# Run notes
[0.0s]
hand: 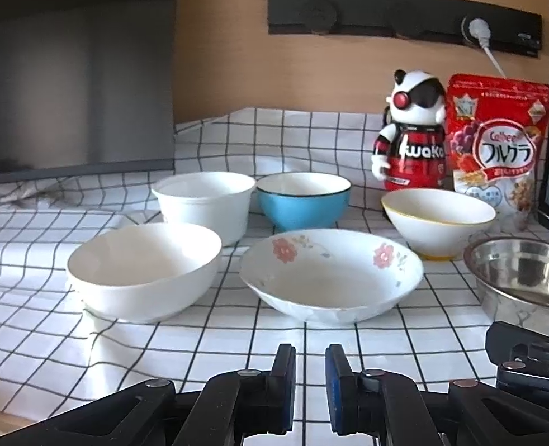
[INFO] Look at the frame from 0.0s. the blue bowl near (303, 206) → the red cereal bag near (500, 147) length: 34.1 cm
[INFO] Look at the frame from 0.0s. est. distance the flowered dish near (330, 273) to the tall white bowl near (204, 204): 18.5 cm
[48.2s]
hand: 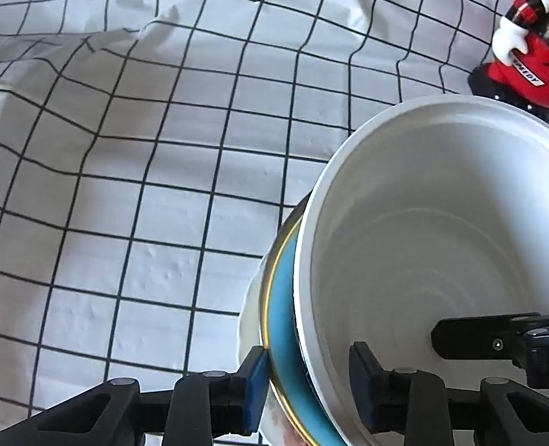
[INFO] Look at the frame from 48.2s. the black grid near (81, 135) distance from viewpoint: 28.8 cm
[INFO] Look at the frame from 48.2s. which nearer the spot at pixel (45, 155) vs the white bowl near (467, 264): the white bowl near (467, 264)
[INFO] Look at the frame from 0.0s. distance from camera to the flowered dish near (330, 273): 48.5 cm
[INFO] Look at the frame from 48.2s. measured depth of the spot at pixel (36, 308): 23.6 cm
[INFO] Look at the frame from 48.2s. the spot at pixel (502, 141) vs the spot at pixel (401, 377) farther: the spot at pixel (502, 141)
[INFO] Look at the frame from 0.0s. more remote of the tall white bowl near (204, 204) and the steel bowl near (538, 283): the tall white bowl
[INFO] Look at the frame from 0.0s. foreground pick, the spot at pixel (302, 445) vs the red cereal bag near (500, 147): the spot at pixel (302, 445)
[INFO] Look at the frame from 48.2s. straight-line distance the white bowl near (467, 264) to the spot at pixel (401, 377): 9.1 cm
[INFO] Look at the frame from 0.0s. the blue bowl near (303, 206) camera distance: 56.1 cm
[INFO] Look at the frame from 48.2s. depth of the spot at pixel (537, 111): 36.0 cm
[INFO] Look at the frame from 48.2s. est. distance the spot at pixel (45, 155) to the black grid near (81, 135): 3.3 cm
